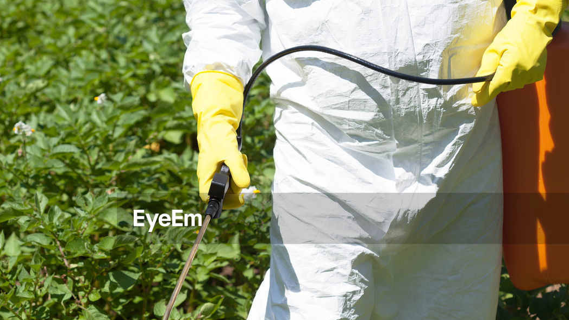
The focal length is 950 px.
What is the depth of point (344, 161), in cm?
192.6
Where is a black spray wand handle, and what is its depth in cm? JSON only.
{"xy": [218, 192], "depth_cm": 186.5}
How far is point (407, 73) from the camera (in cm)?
184.0
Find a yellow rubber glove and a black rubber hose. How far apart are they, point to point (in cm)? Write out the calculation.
Yellow rubber glove: at (219, 132), depth ≈ 191.9 cm
Black rubber hose: at (352, 60), depth ≈ 183.7 cm
Gap in the image plane ≈ 29.1 cm
Depth gap = 191.9 - 183.7 = 8.2 cm
Total distance = √(gap in the image plane² + depth gap²) = √(29.1² + 8.2²) = 30.2 cm
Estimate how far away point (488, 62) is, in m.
1.87
